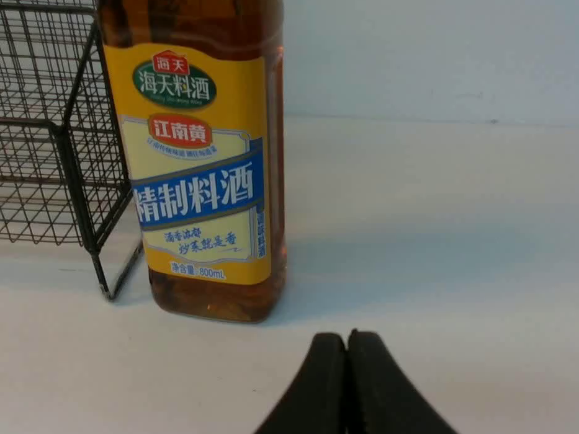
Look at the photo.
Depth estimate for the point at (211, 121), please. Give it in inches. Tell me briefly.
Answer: Close to 10.8 inches.
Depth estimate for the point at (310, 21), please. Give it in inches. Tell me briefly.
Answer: Close to 22.2 inches.
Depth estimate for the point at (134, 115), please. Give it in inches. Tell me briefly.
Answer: Close to 11.1 inches.
